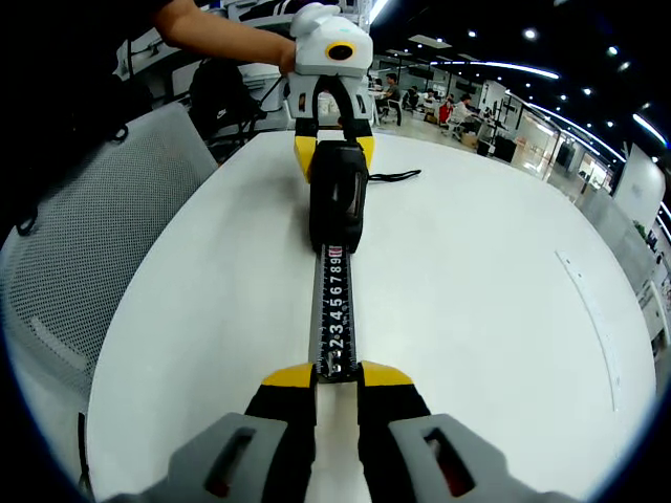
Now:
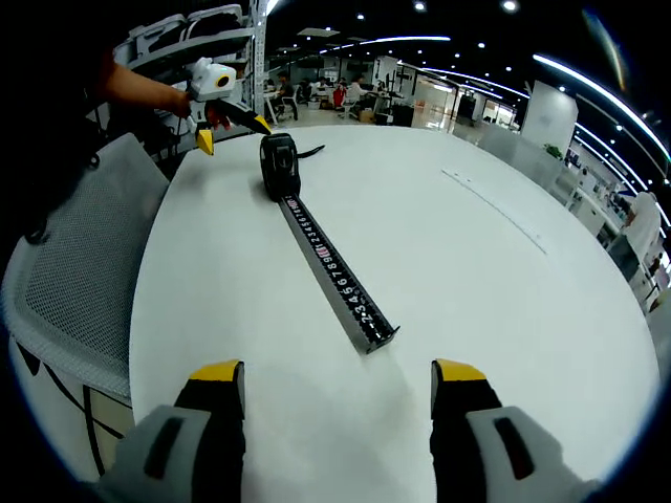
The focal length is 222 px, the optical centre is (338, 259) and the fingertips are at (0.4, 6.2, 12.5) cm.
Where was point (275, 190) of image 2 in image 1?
[317, 234]
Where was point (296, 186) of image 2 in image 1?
[353, 234]
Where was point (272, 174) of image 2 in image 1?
[321, 206]
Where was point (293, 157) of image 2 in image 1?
[357, 187]
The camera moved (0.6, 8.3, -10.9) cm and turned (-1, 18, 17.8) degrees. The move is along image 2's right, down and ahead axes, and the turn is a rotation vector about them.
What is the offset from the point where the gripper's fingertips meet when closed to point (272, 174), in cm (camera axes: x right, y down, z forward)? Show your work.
Same point in image 1: (321, 206)
Lens distortion: too large to triangulate
Depth ~ 27.4 cm
Right of the camera ~ -9.0 cm
Down from the camera ~ -11.4 cm
Offset = (right, down, depth) - fingertips = (-9.0, -11.4, 27.4) - (0.4, 6.2, 12.5) = (-9.4, -17.6, 14.9) cm
Between the fingers? no
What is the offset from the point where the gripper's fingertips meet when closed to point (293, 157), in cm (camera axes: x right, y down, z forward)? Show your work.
Same point in image 1: (357, 187)
Lens distortion: too large to triangulate
Depth ~ 26.9 cm
Right of the camera ~ -6.1 cm
Down from the camera ~ -13.5 cm
Offset = (right, down, depth) - fingertips = (-6.1, -13.5, 26.9) - (0.4, 6.2, 12.5) = (-6.5, -19.7, 14.4) cm
Between the fingers? no
